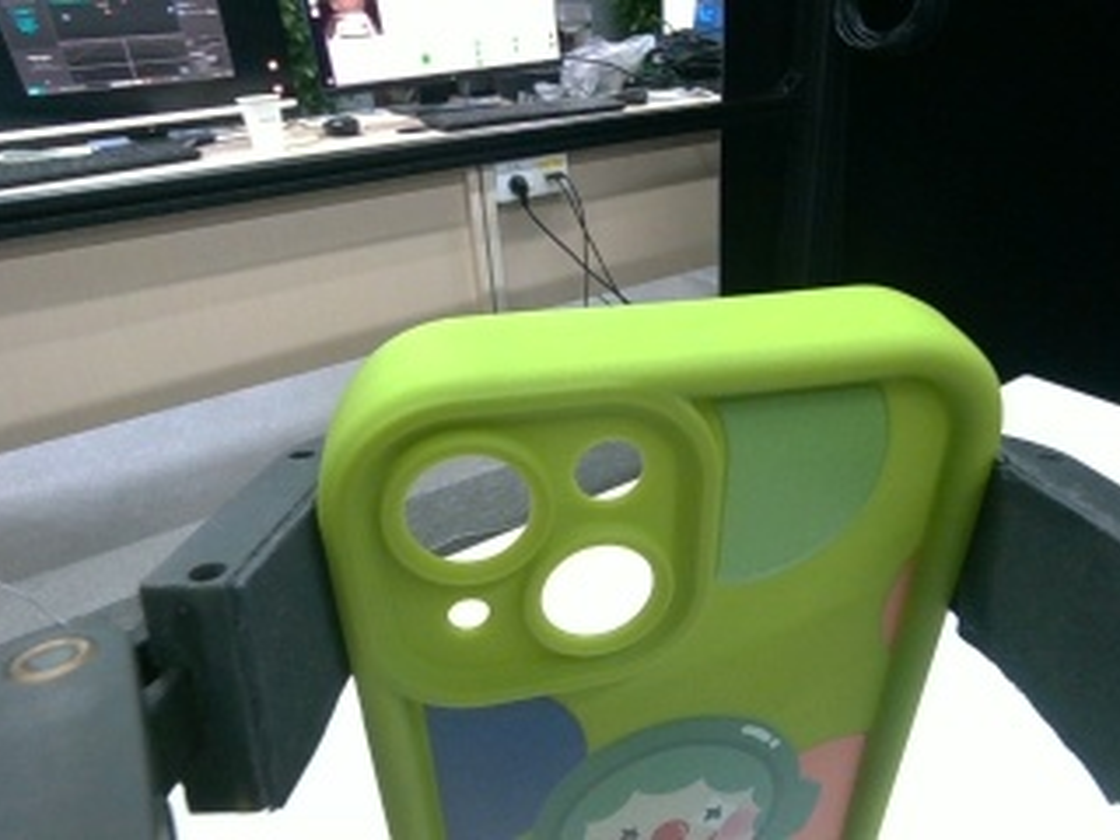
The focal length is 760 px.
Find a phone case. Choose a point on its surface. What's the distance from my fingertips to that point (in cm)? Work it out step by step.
Where the fingertips would meet: at (669, 464), depth ≈ 11.2 cm
Phone case: at (687, 715), depth ≈ 9.5 cm
Ahead = object depth − fingertip depth = 9.5 − 11.2 = -1.7 cm
Right of the fingertips ≈ 0.1 cm
Down from the fingertips ≈ 3.1 cm
Distance = √(ahead² + right² + down²) = √((-1.7)² + 0.1² + 3.1²) = 3.5 cm
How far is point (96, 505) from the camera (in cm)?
173.9
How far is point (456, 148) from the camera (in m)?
1.02
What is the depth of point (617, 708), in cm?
9.3
